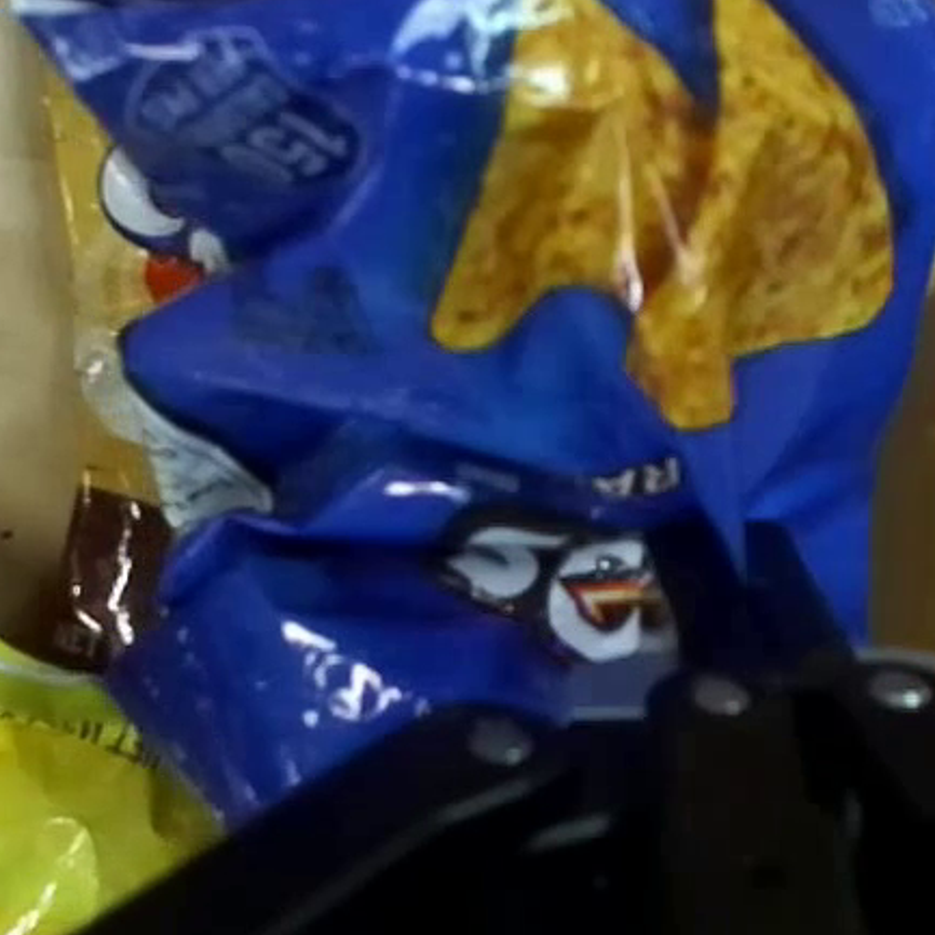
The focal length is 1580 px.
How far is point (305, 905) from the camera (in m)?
0.102
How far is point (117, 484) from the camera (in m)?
0.263
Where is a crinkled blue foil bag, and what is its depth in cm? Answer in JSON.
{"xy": [549, 186], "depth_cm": 13.2}
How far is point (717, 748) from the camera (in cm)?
11.9
